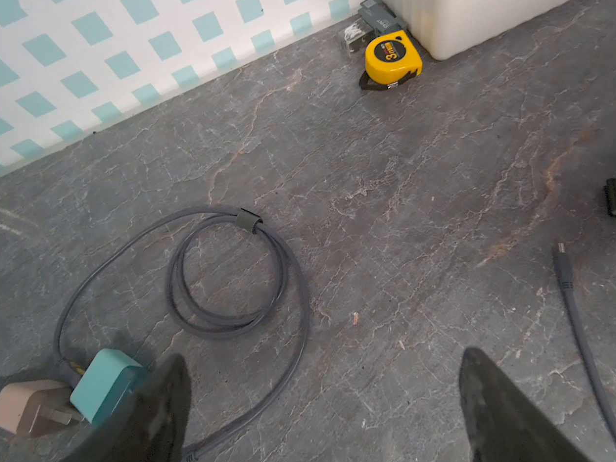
(1) To centre the brown adapter, which direction would be productive to pan, left or right?
Solution: Left
(2) Tapping the brown adapter on its left edge sends it which way, toward the centre or away from the centre of the image?
Solution: Toward the centre
(3) Suppose you list the objects from nearest to farthest relative to the camera. Is the brown adapter listed earlier than the yellow tape measure?
Solution: Yes
(4) If a banner gradually covered the image from the bottom up, which of the yellow tape measure or the brown adapter would be hidden first?
Solution: The brown adapter
(5) If a portrait-mode effect kept the foreground crisp and blurred the background, which of the yellow tape measure or the brown adapter would end up sharper?
Solution: The brown adapter
